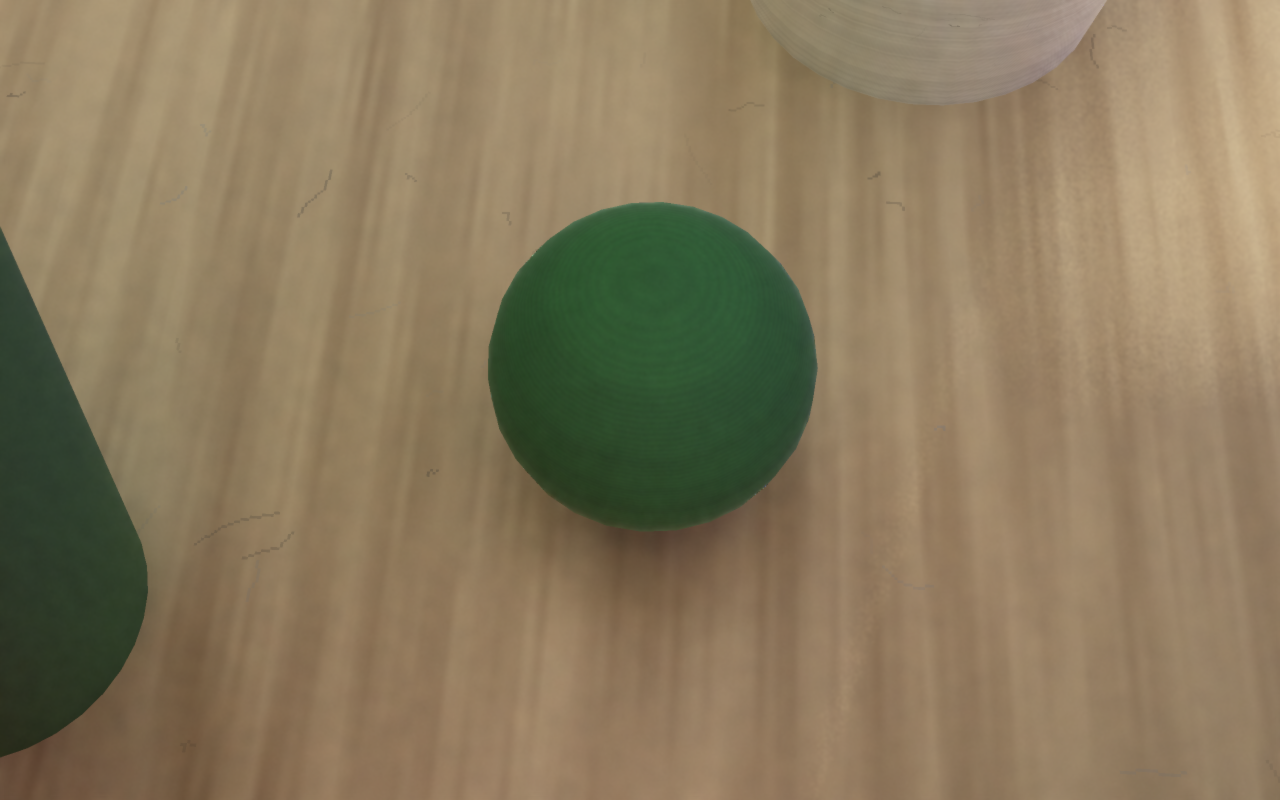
From where this photo was taken, how far away is the ball near (652, 366), in mm?
203

From where this photo was taken, how far away is the spot at pixel (100, 454), in mm?
213

From where this photo was taken, how far away is the spot at pixel (110, 453), in mm?
247

From where this photo was taken, how far away is the spot at pixel (395, 156), in mm?
274

From where this photo was taken, how far away is the spot at pixel (10, 359), in mm?
167

From where this photo was taken, how far away is the spot at pixel (563, 429), in mm?
208

The spot at pixel (581, 272) — depth, in mm?
209

